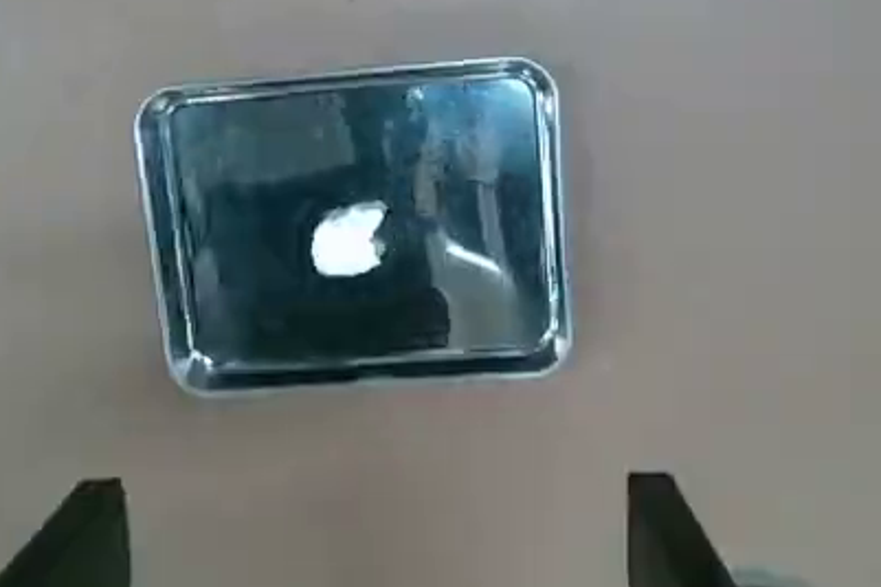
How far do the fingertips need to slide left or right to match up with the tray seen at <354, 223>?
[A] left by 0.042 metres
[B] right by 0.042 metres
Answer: A
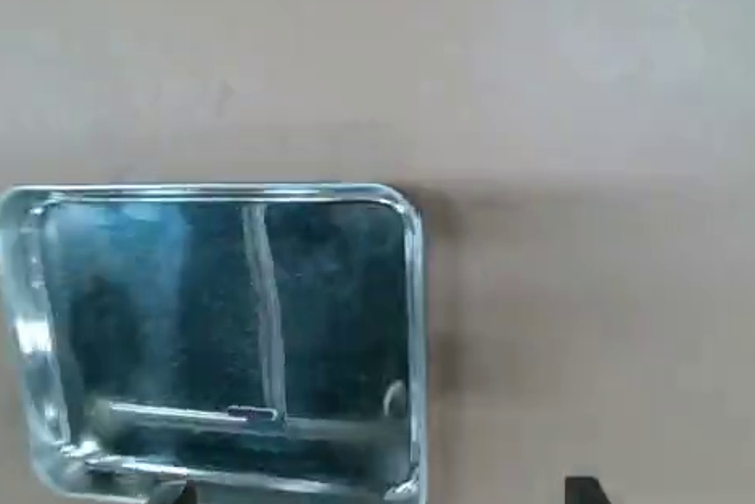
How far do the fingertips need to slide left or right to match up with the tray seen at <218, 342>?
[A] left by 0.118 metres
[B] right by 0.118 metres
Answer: A
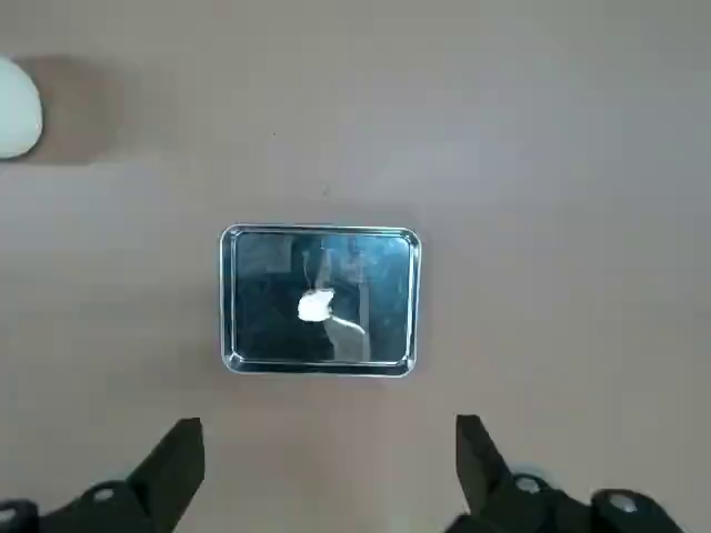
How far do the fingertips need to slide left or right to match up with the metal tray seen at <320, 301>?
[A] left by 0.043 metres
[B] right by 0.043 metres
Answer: A
